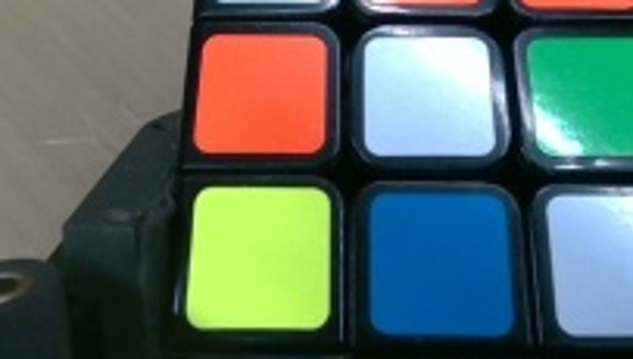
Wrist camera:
Tell me the distance from the viewpoint to the cube located at [431, 117]. Answer in mm. -> Approx. 79 mm
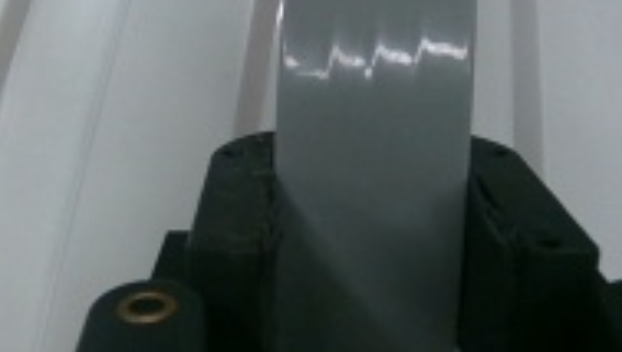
Tell me the distance from the viewpoint to point [353, 103]. Answer in mm. -> Approx. 94 mm
